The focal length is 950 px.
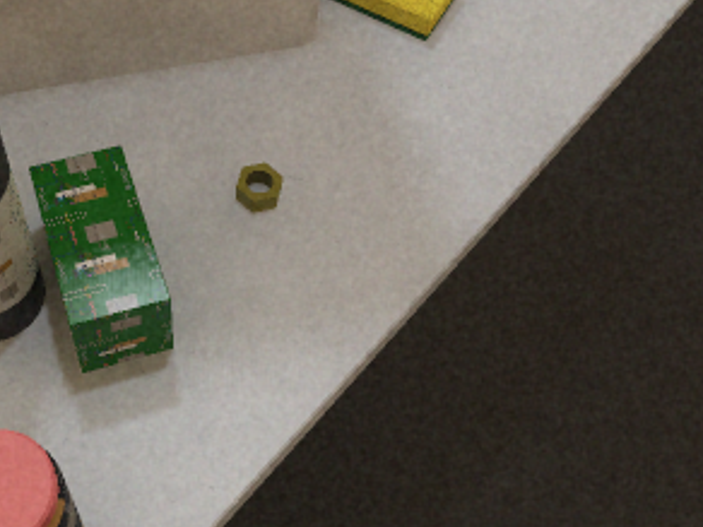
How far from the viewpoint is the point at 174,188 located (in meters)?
0.719

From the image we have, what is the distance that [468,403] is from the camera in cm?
162.1

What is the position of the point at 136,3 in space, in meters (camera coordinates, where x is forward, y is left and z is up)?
(0.703, 0.164, 0.198)

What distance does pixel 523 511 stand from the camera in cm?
154.4

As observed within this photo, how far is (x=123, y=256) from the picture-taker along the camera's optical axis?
599mm

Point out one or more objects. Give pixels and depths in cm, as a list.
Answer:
- jar (8,516): 45.6 cm

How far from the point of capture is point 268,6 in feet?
2.466

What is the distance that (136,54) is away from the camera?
75.0 cm

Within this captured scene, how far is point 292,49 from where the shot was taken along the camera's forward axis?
2.638 feet

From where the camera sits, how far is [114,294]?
0.584 meters
